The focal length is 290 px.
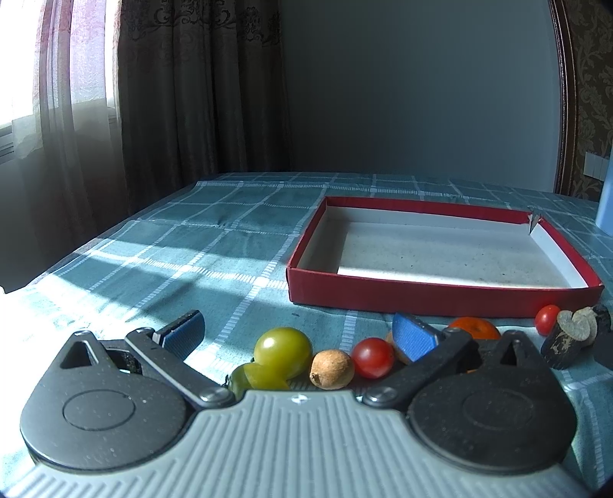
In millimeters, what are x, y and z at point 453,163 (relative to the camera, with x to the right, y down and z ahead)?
(620, -325, 1010)

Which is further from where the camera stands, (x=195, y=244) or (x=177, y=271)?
(x=195, y=244)

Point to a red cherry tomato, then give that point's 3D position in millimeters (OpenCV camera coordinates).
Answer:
(373, 357), at (43, 66, 154)

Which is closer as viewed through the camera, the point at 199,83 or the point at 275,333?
the point at 275,333

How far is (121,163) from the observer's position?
656mm

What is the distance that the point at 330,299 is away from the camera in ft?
0.720

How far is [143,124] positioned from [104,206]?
28.2 centimetres

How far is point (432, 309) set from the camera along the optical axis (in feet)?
0.656

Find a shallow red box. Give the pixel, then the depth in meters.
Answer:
[440,295], 0.191 meters

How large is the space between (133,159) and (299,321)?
30.51 inches

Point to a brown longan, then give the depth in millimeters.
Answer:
(331, 369), 147 millimeters

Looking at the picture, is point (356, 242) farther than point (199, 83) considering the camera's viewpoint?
No

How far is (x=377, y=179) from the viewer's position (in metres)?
0.603

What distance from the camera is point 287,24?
106.8 cm

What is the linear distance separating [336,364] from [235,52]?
3.594 feet

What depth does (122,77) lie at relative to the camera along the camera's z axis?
58.7 cm

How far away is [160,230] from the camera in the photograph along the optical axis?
0.385 meters

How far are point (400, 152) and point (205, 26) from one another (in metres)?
0.911

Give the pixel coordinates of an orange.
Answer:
(474, 328)

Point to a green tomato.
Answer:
(282, 352)

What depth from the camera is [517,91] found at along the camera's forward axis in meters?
0.738

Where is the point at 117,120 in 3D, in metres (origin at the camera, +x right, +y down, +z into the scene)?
(-0.504, -0.340, 0.620)
